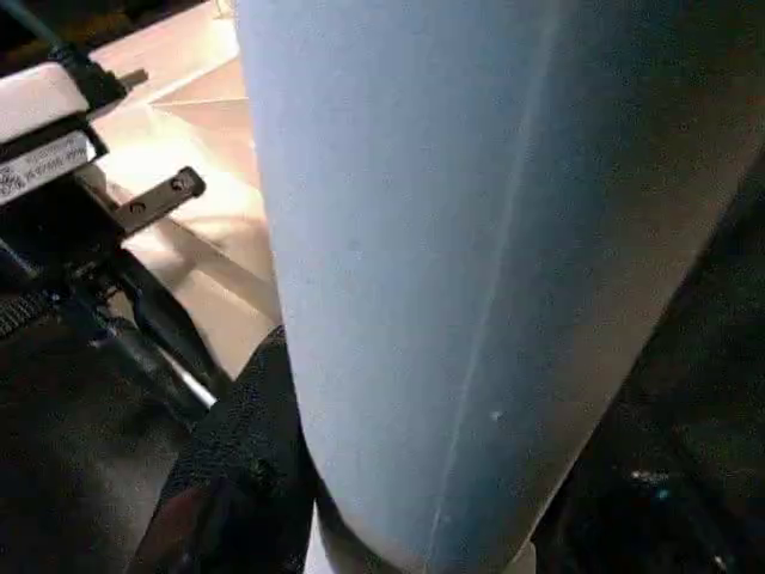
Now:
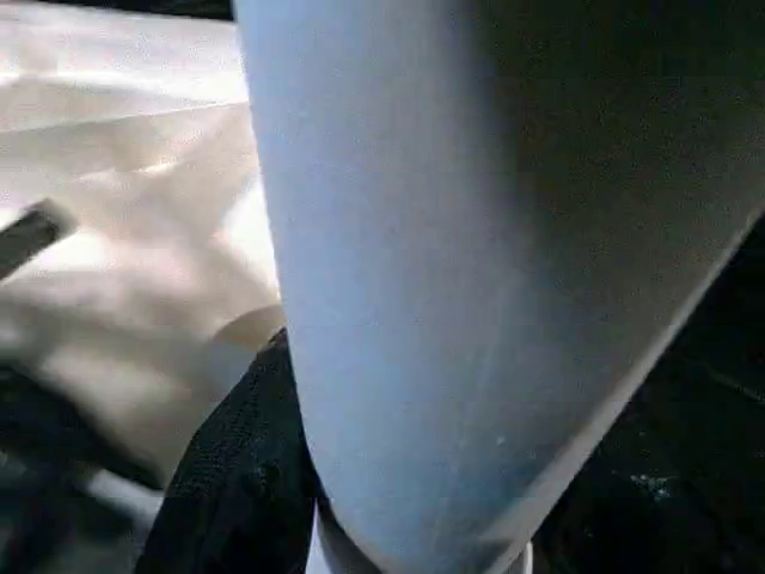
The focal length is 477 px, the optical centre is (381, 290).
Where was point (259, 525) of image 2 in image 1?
on the gripper
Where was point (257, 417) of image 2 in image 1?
on the gripper
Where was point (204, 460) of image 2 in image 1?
on the gripper
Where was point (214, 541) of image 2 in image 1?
on the gripper
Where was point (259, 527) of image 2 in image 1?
on the gripper
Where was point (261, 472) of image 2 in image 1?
on the gripper
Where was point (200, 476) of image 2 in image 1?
on the gripper
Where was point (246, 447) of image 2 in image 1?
on the gripper
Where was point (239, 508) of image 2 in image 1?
on the gripper
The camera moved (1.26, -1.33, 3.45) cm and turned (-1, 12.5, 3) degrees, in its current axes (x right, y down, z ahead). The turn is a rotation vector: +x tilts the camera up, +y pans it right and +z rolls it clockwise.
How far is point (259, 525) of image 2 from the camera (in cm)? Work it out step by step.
Same point in image 1: it moves with the camera, so can't triangulate
Depth ≈ 6.5 cm
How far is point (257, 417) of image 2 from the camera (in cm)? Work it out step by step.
Same point in image 1: it moves with the camera, so can't triangulate
Depth ≈ 7.4 cm
